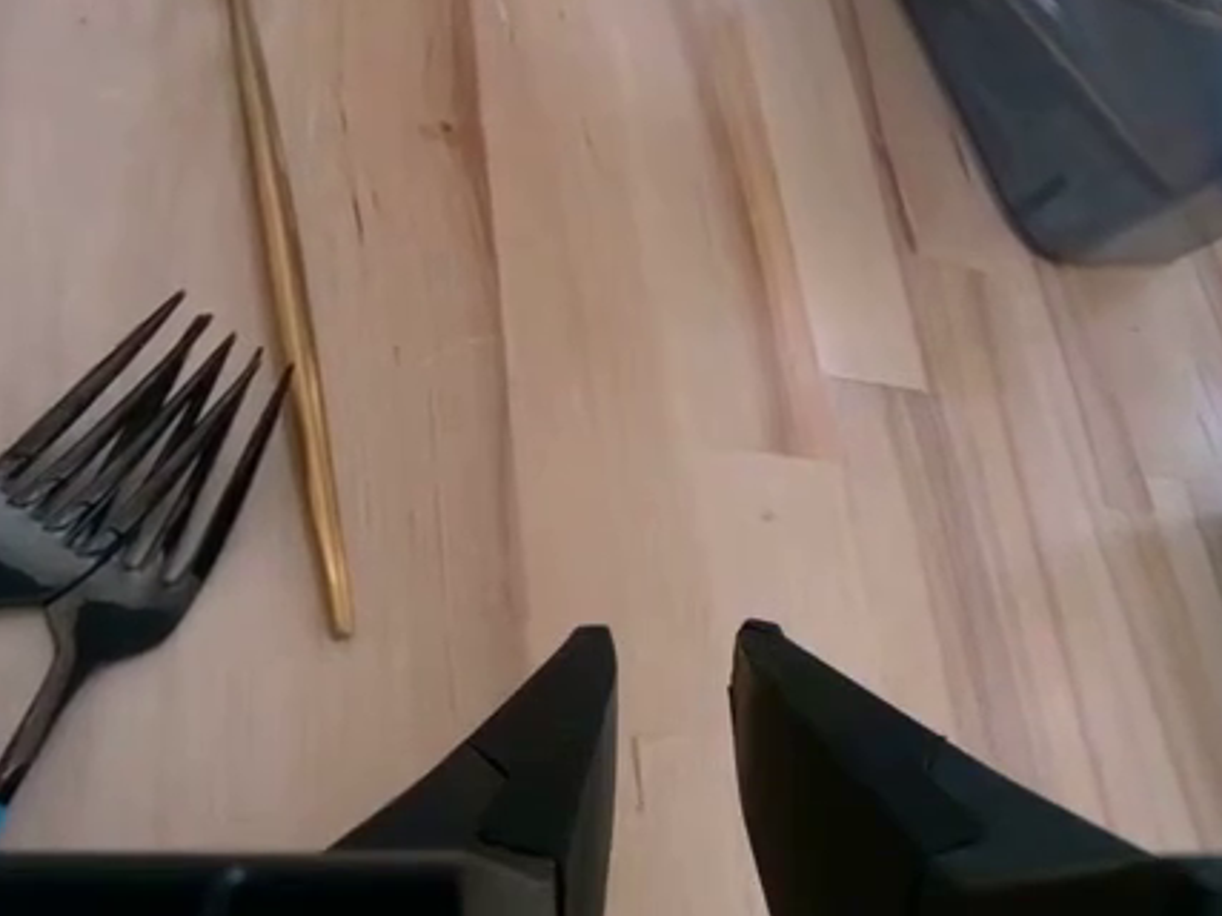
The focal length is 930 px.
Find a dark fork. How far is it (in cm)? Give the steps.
Location: (115, 619)
Endpoints: (84, 581), (163, 643)
Apparent size = √((163 − 84)² + (643 − 581)²) = 100 px
True size ≈ 1.5 cm
Depth = focal length × true size / apparent size = 930 × 1.5 / 100 = 13.9 cm
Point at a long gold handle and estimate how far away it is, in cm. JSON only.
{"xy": [247, 55], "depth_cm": 19.7}
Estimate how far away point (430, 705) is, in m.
0.17
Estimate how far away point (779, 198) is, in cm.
26.7
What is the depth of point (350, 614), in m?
0.17
